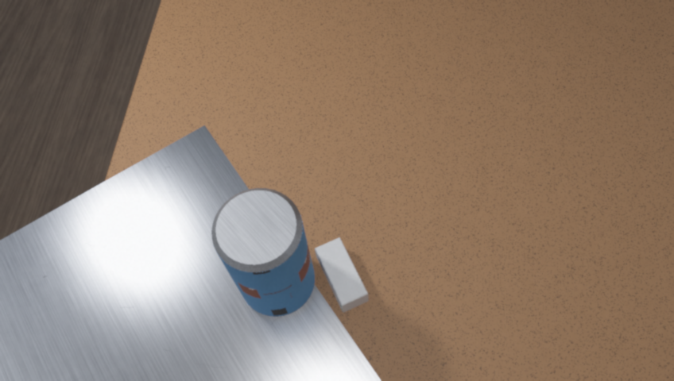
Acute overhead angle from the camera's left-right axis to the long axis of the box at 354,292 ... 65 deg
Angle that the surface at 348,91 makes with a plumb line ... 90 deg
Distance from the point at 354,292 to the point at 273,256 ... 11.5cm
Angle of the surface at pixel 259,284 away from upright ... 0 deg
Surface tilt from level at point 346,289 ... 0 deg
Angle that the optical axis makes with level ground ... 63 deg
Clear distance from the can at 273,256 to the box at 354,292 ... 0.7cm
